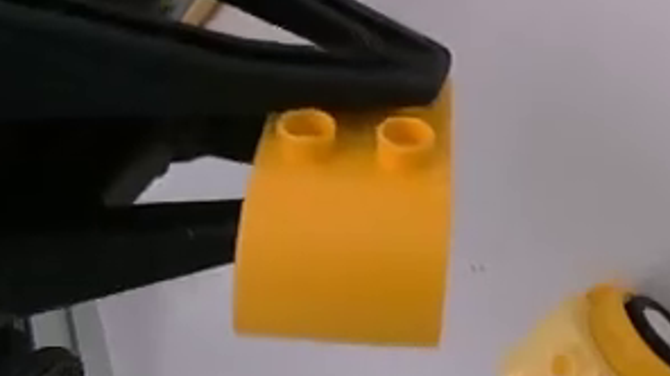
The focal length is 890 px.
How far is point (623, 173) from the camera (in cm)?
30.6
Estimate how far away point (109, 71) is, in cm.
13.8
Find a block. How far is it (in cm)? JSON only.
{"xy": [340, 259], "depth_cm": 13.4}
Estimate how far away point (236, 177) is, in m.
0.46
